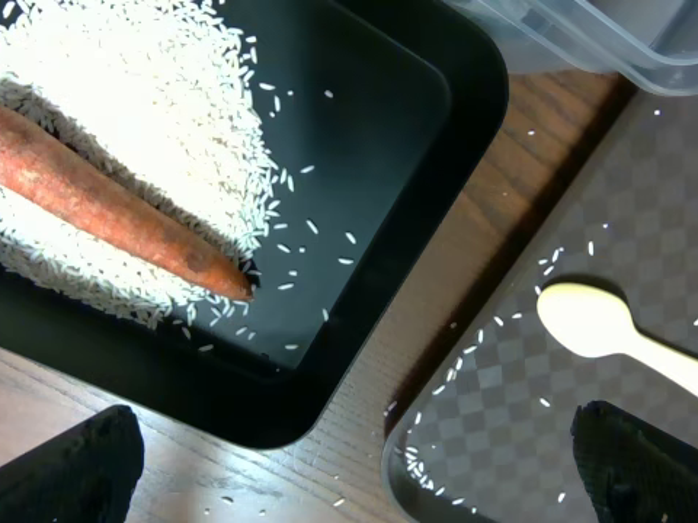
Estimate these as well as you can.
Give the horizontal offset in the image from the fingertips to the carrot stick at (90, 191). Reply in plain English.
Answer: Estimate: 101 mm to the left.
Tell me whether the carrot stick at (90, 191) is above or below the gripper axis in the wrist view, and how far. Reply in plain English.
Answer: The carrot stick at (90, 191) is 17 mm up.
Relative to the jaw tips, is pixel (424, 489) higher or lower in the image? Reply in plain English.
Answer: In the image, pixel (424, 489) appears lower than the jaw tips.
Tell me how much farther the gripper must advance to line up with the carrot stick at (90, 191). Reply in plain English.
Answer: 103 mm forward.
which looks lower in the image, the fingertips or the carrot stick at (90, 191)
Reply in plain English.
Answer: In the image, the fingertips appear lower than the carrot stick at (90, 191).
